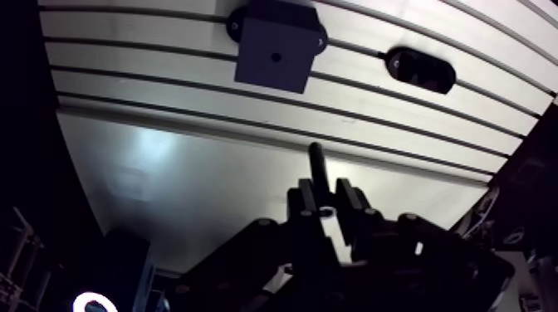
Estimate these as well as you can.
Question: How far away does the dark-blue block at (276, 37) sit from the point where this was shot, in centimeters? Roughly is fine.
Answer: 29 cm

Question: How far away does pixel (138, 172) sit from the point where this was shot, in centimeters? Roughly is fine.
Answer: 54 cm

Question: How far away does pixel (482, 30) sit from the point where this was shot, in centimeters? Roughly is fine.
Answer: 31 cm

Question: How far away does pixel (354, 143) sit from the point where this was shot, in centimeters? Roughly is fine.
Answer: 48 cm

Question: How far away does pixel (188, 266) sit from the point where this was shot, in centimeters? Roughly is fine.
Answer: 80 cm

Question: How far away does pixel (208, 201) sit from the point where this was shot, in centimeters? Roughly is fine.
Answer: 58 cm

